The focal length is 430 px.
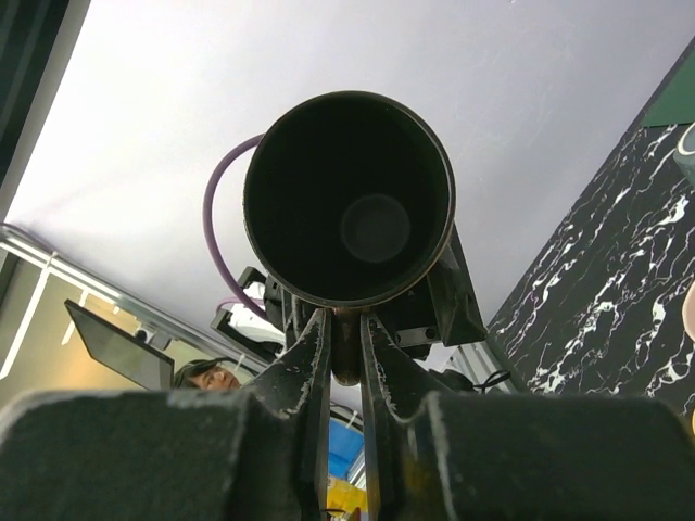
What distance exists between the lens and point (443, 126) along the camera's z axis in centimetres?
75.2

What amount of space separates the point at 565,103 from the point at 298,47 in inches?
18.66

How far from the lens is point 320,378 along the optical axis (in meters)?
0.09

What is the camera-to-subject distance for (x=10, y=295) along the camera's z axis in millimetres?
1160

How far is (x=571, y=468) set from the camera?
30 millimetres

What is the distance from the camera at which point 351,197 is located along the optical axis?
0.582 ft

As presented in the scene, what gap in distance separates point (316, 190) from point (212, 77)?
69.9 cm

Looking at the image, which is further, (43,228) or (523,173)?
(43,228)

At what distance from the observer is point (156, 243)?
82.7 centimetres

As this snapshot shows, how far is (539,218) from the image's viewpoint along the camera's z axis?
0.78m

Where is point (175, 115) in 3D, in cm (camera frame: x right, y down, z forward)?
(-32.0, -27.1, 76.5)

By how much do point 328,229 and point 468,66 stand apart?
67.4 centimetres

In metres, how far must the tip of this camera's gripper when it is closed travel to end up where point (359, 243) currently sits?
0.04

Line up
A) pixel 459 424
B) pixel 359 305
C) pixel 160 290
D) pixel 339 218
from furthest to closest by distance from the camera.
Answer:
pixel 160 290
pixel 339 218
pixel 359 305
pixel 459 424

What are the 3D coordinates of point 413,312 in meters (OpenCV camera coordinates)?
(0.036, 0.028, 0.252)

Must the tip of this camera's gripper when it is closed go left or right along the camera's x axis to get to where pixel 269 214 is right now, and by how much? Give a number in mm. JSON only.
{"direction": "left", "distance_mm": 25}

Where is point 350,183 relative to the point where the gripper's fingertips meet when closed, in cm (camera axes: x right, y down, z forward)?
(0.1, -5.2, 2.0)

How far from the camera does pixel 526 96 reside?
2.406 ft

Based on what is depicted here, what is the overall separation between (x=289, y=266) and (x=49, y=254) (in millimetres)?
890

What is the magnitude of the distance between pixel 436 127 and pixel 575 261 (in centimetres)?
32.4

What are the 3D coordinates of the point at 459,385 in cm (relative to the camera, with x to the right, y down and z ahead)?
(13.6, 15.2, 53.4)

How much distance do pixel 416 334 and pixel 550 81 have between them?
0.68 metres

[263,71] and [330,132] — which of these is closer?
[330,132]

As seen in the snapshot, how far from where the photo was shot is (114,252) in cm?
83.5

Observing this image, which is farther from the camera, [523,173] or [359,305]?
[523,173]

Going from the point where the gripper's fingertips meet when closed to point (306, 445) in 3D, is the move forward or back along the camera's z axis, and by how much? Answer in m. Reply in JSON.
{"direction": "back", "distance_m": 0.083}

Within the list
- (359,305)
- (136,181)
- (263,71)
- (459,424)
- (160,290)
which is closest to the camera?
(459,424)
